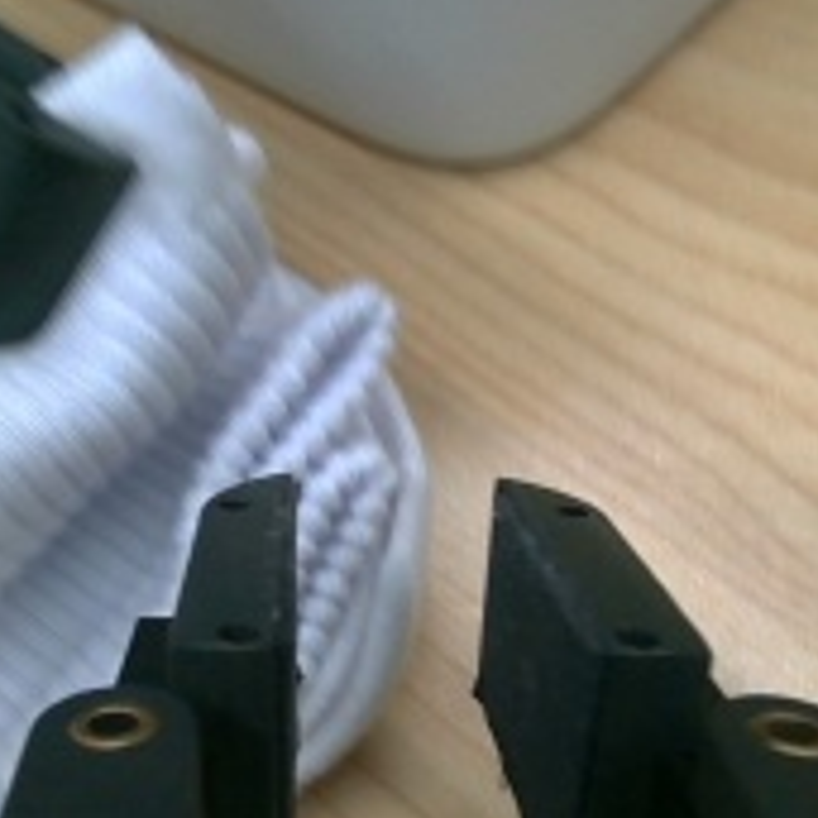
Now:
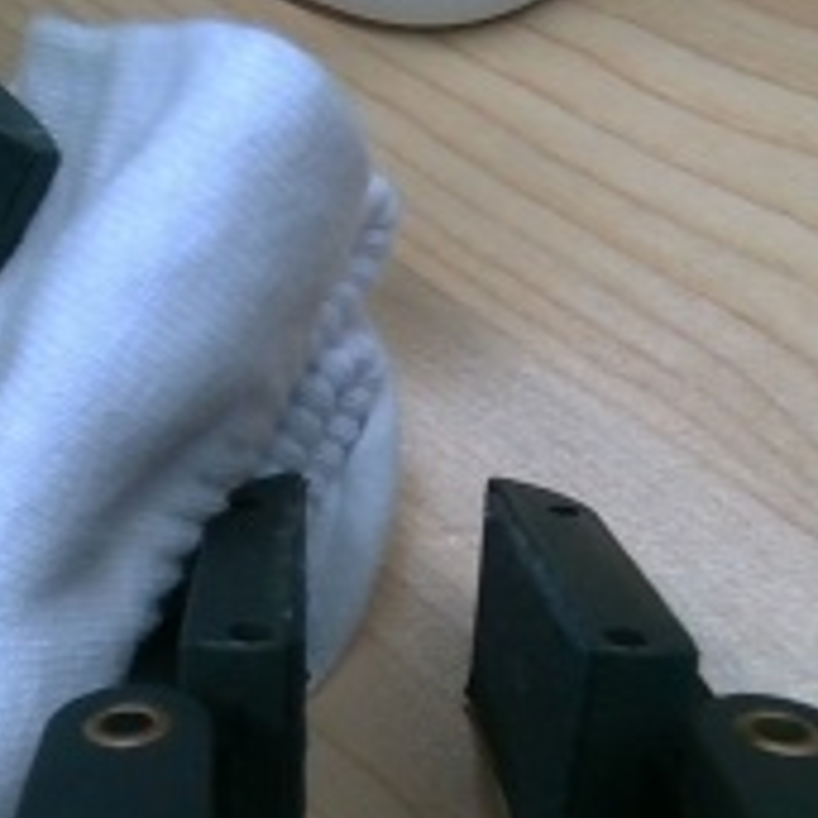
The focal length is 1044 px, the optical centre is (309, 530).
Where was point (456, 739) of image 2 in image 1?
[476, 775]
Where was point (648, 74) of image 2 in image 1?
[643, 212]
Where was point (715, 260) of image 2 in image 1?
[696, 377]
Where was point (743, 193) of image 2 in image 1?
[722, 320]
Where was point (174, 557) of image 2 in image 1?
moved
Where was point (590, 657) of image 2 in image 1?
on the gripper
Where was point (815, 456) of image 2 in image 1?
[776, 547]
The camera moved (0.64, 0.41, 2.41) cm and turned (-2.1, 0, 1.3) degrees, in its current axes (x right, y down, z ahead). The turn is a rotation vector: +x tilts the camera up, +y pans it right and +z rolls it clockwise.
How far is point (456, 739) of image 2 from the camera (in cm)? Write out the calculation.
Match in image 1: (476, 775)
Lens distortion: small
Without the rotation = (476, 775) rotated by (2.1, 0, -1.3) degrees = (480, 731)
Parallax in x = 480 - 456 = 24 px
Pixels from centre = 480 - 309 = 171 px
Depth = (focal length · move right - pixels from centre · move ahead) / parallax = (1044 · 0.64 - 171 · 2.41) / 24 = (668.16 - 412.11) / 24 = 256.05 / 24 = 10.7 cm
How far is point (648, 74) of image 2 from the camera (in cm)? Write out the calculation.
Match in image 1: (643, 212)
Lens distortion: small
Without the rotation = (643, 212) rotated by (2.1, 0, -1.3) degrees = (639, 162)
Parallax in y = 162 - 74 = 88 px
Pixels from centre = 162 - 530 = -368 px
Depth = (focal length · move down - pixels from centre · move ahead) / parallax = (1044 · 0.41 - (-368) · 2.41) / 88 = (428.04 - (-886.88)) / 88 = 1314.92 / 88 = 14.9 cm
